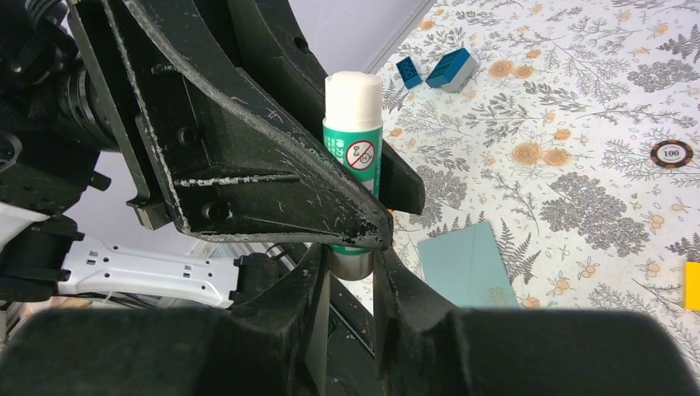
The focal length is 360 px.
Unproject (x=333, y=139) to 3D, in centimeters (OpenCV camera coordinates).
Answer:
(-0.6, -2.0, 11.1)

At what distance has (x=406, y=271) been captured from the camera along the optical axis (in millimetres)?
105

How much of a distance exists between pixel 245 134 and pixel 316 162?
0.099 ft

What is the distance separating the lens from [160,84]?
0.397 feet

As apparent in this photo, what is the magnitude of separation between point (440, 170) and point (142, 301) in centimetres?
57.8

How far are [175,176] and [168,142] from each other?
0.041 ft

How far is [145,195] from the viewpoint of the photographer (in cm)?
13.9

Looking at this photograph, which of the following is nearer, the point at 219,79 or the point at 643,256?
the point at 219,79

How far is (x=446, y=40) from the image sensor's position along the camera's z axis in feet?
2.34

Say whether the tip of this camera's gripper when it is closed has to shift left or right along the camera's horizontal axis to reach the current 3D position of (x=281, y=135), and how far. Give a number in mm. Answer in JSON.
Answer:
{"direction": "left", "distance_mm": 21}

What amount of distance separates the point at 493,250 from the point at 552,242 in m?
0.07

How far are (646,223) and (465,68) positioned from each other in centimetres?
36.3

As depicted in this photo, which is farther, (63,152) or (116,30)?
(63,152)

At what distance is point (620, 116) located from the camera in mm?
490

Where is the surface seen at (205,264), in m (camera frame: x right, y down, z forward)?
(-0.200, 0.084, 0.482)

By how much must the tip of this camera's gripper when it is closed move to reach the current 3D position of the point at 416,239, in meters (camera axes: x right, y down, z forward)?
(0.099, 0.041, 0.410)

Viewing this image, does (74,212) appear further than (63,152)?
Yes

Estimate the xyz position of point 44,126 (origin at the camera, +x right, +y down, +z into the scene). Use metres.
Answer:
(-0.170, -0.041, 0.194)

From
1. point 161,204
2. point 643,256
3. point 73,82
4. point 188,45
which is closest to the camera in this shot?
point 188,45

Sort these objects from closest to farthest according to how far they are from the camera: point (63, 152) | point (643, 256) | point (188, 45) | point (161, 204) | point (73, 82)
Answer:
1. point (188, 45)
2. point (161, 204)
3. point (73, 82)
4. point (63, 152)
5. point (643, 256)

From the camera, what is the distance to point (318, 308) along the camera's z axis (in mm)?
78

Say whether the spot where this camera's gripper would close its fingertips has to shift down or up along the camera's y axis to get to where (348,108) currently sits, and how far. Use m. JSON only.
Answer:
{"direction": "up", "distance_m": 0.046}

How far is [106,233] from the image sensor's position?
67.6cm

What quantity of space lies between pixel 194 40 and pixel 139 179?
2.37 inches

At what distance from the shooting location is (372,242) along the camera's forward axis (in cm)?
11.3

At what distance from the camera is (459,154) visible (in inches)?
23.12

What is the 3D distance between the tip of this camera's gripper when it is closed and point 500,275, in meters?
0.39
